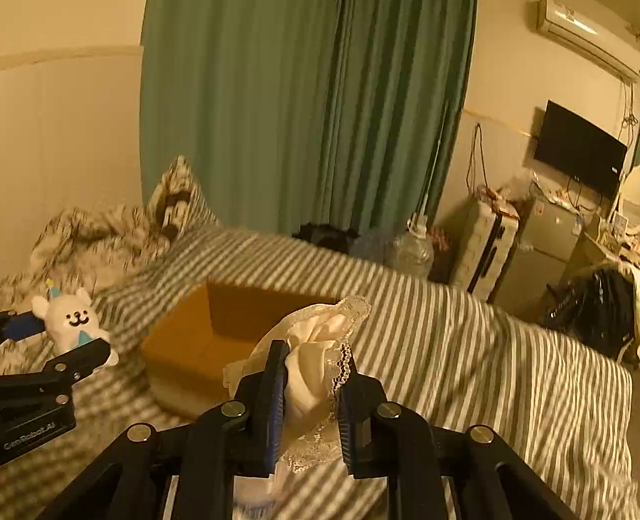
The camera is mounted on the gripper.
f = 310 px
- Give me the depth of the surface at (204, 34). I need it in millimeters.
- It's about 818 millimeters away.
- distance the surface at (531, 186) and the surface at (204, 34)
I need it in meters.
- The distance is about 1.924 meters.
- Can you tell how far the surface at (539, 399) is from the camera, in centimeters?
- I'd estimate 32.2 centimeters.
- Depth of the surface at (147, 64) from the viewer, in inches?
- Looks like 25.4 inches.
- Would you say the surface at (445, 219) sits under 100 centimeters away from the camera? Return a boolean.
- False
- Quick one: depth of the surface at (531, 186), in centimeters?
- It's roughly 157.6 centimeters from the lens.
